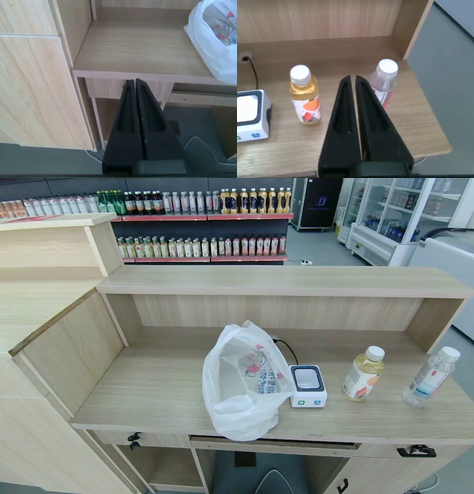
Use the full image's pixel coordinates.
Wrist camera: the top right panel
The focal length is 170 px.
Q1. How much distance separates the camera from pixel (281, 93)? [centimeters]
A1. 50.6

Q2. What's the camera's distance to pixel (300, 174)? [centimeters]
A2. 38.9

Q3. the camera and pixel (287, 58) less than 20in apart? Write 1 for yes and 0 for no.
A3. 0

